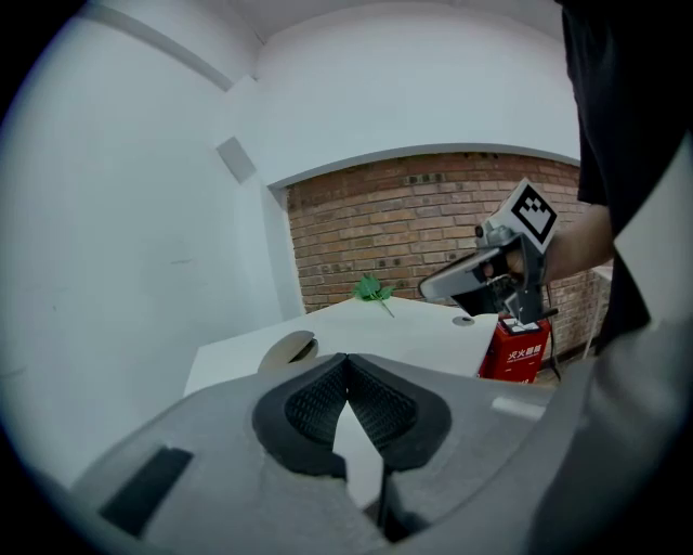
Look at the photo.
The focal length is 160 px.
From the camera, how far is point (251, 352)? Answer in centimeters. 41.8
Based on this photo, what's the distance between point (335, 330) and point (343, 205)? Answer in centimeters. 64.2
If I'm looking through this camera, how far away is point (343, 205)? Answer in centimeters. 83.8
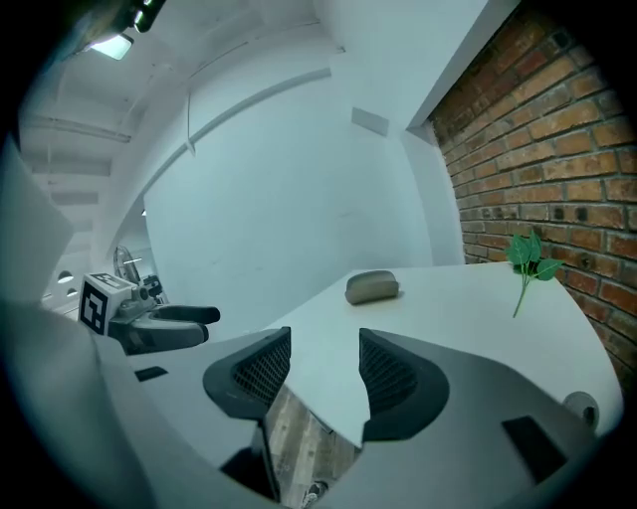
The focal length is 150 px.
From the camera, how far is point (377, 202)? Answer in centimeters. 80.6
Based on this photo, what's the distance between point (377, 202) and point (286, 192)? Answer in centimeters. 54.7
If I'm looking through this camera, how far away is point (286, 192)? Answer in centimeters. 86.7
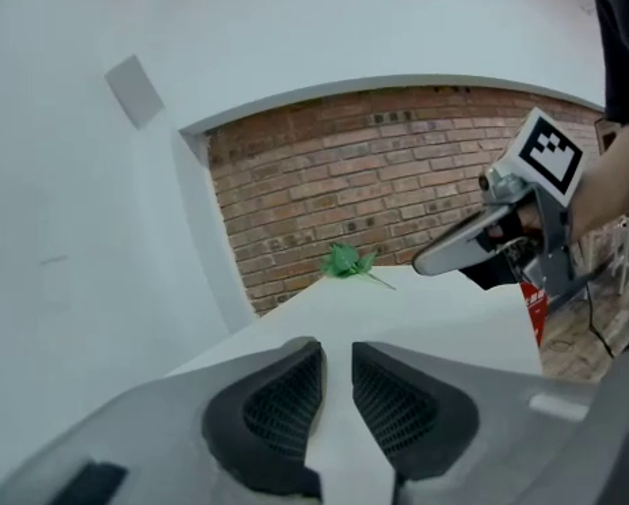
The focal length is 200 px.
From the camera, how far is point (434, 84)? Answer in centimeters. 63.3
Based on this photo, what's the distance between point (399, 60) and point (441, 200)? Answer in centimeters. 59.3
If I'm looking through this camera, how far away is point (498, 224)? Answer in centimeters. 13.0
